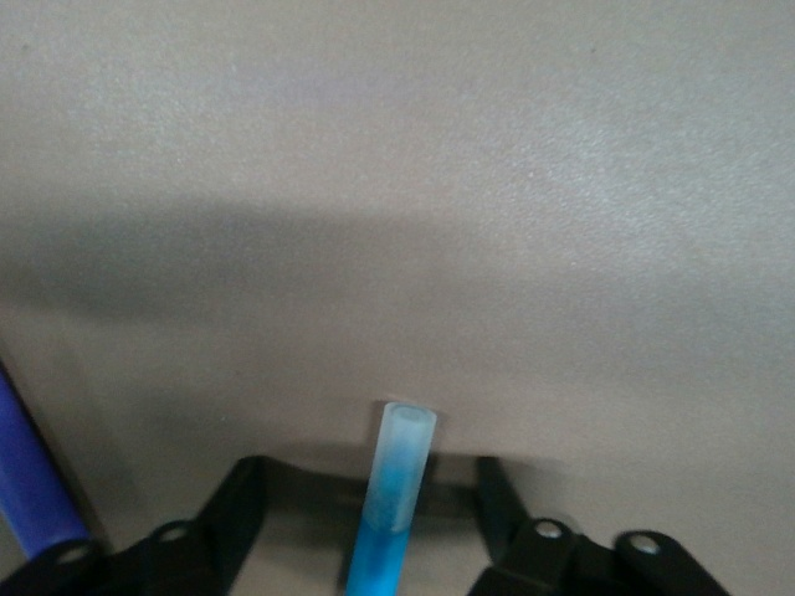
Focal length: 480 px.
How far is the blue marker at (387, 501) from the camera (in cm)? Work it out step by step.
True size ≈ 1.4 cm
Endpoints: (365, 497), (414, 508)
Size in pixels = √((414 − 365)² + (508 − 497)²) = 50 px
Depth = focal length × true size / size in pixels = 480 × 1.4 / 50 = 13.4 cm
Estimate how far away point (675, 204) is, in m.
0.128
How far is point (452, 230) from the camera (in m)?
0.131
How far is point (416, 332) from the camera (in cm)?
13.6
